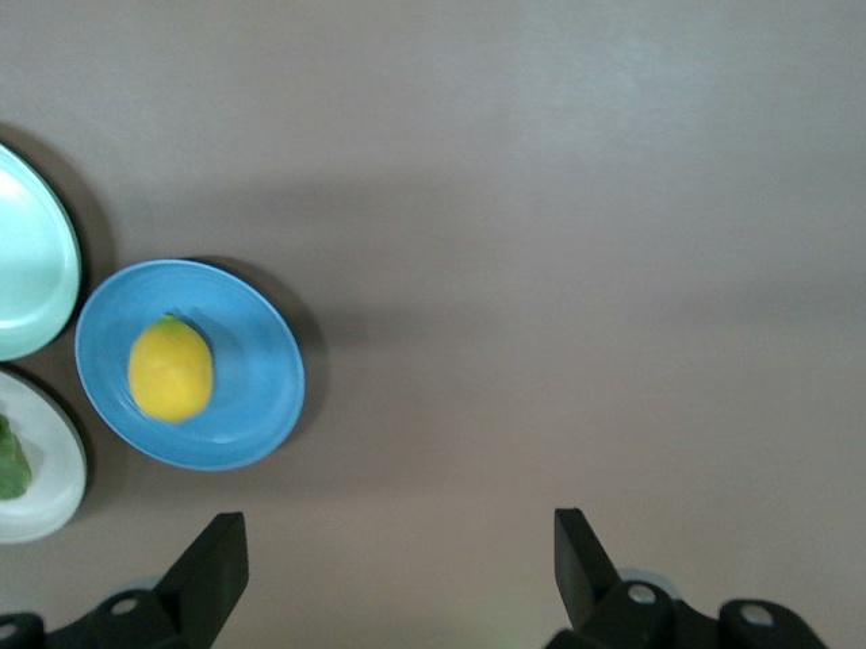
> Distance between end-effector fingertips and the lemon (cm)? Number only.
31.9
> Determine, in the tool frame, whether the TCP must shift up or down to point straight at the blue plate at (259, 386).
down
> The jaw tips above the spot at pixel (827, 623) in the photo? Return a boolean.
true
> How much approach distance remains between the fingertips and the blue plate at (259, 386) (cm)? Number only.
30.6
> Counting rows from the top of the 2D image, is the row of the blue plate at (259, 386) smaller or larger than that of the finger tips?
smaller
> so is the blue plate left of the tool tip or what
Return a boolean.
true
